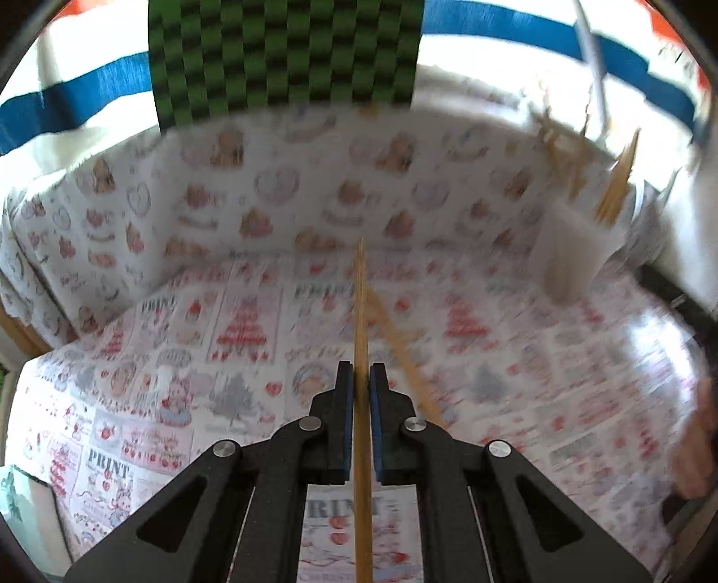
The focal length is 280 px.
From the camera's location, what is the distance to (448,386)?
0.18m

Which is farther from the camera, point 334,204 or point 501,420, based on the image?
point 334,204

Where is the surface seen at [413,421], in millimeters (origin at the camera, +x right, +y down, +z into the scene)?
(18, 39, 80)

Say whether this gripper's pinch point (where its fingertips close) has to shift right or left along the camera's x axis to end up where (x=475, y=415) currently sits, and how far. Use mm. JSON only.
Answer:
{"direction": "right", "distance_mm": 80}

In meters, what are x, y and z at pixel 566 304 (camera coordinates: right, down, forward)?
(0.226, 0.005, 0.236)

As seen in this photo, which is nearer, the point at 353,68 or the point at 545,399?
the point at 353,68

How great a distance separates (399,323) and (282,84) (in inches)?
7.45

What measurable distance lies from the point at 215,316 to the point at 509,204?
0.979 feet

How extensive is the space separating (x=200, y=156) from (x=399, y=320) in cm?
20.4

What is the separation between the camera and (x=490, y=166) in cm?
20.9

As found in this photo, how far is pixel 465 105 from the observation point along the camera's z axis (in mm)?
198

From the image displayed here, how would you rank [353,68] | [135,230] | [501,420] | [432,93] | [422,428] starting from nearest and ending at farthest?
[422,428], [353,68], [501,420], [135,230], [432,93]

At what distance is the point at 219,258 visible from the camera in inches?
9.56

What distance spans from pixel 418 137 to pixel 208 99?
15.6cm

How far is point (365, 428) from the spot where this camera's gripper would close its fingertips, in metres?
0.03

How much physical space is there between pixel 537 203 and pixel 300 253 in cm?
25.9

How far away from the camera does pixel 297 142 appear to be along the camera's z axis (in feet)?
0.58

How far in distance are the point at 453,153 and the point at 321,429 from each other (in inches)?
8.76

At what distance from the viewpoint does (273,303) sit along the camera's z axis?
218mm

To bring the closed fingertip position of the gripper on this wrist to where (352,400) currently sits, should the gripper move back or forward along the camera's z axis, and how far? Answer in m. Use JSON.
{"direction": "back", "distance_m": 0.035}

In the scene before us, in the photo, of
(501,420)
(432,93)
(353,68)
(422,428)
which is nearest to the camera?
(422,428)

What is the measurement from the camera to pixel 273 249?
0.814ft

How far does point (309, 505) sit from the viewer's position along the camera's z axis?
0.396ft

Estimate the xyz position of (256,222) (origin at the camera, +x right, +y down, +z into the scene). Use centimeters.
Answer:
(-8.7, -6.7, 22.3)

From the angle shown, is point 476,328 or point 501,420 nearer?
point 501,420

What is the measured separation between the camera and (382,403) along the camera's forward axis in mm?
92

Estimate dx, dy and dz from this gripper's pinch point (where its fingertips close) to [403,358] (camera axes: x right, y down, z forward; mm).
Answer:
(33, 7, 59)
